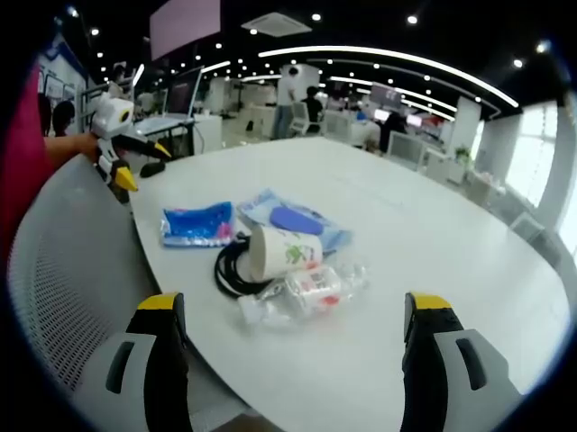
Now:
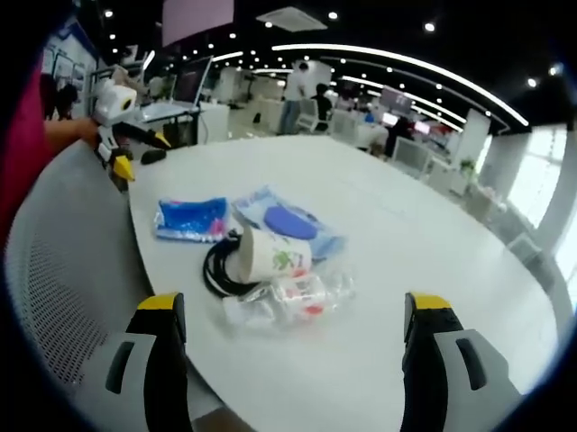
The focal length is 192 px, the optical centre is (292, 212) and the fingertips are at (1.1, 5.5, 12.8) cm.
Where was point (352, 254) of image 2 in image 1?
[358, 247]
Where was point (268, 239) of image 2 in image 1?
[278, 235]
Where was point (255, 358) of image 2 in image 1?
[275, 355]
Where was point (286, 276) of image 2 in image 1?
[299, 270]
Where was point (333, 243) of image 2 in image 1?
[340, 237]
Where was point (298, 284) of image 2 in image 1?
[313, 276]
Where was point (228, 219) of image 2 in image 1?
[234, 222]
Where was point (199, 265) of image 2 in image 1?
[210, 269]
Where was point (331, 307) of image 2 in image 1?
[346, 297]
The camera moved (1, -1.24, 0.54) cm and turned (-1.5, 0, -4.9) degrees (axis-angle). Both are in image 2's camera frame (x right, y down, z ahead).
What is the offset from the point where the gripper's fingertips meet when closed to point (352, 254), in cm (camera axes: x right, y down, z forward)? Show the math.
Match in image 1: (358, 247)
Lens distortion: small
Without the rotation = (358, 247) rotated by (1.5, 0, 4.9) degrees = (355, 247)
Parallax in y = 247 - 254 = -7 px, too small to triangulate
Estimated depth ≈ 34.2 cm
Right of the camera ≈ 11.2 cm
Down from the camera ≈ 7.8 cm
Offset = (right, down, depth) - fingertips = (11.2, 7.8, 34.2) - (1.1, 5.5, 12.8) = (10.1, 2.3, 21.4) cm
Between the fingers? no
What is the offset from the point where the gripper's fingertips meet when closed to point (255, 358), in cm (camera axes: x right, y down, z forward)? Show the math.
Match in image 1: (275, 355)
Lens distortion: too large to triangulate
Estimated depth ≈ 16.6 cm
Right of the camera ≈ -4.1 cm
Down from the camera ≈ 16.4 cm
Offset = (right, down, depth) - fingertips = (-4.1, 16.4, 16.6) - (1.1, 5.5, 12.8) = (-5.2, 10.9, 3.8) cm
Between the fingers? no
